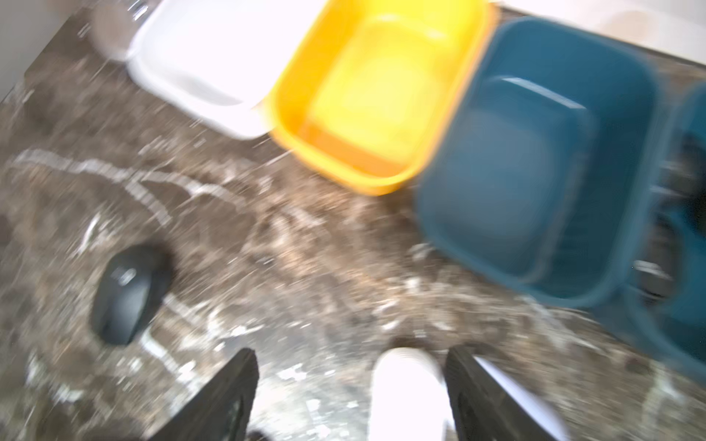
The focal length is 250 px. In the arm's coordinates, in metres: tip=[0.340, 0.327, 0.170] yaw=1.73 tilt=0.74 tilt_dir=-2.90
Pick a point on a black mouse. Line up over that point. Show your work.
Black mouse: at (136, 279)
Where the gripper would land: (363, 319)
Gap right in the picture ≈ -0.219 m
Gap up in the picture ≈ 0.033 m
Picture right, in the arm's axes = (cos(yaw), sin(yaw)) = (cos(1.73), sin(1.73)) = (-0.159, 0.987)
Picture up, in the arm's axes = (-sin(yaw), cos(yaw)) = (-0.987, -0.159)
Move = gap right · picture right + gap up · picture up = -0.219 · (-0.159, 0.987) + 0.033 · (-0.987, -0.159) = (0.002, -0.221) m
New position = tip + move = (0.340, 0.327) + (0.002, -0.221) = (0.342, 0.106) m
Length of the move = √(0.002² + (-0.221)²) = 0.221 m
Lined up already (within 0.02 m)? 0.221 ≥ 0.02, so no
